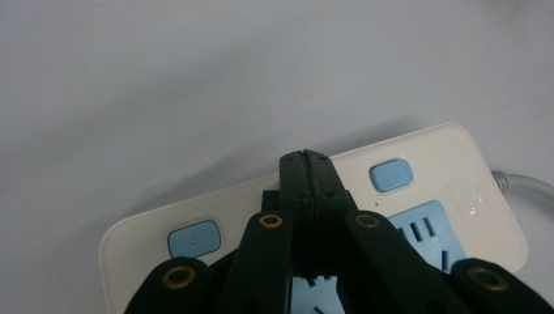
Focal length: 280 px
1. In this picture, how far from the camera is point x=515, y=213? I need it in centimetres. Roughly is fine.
Roughly 16 centimetres
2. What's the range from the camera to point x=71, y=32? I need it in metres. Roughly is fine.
Roughly 0.15 metres
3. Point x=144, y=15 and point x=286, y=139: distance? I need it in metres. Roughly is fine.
Roughly 0.11 metres
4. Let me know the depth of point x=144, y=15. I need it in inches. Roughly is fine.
Roughly 6 inches
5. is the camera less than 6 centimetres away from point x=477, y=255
No
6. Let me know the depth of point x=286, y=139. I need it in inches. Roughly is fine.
Roughly 6 inches
